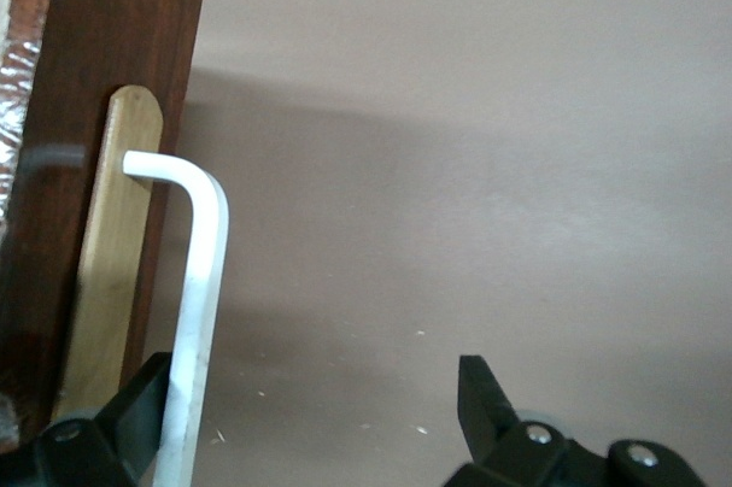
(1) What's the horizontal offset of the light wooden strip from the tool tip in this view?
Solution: left 6.7 cm
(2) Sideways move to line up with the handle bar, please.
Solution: left 3.6 cm
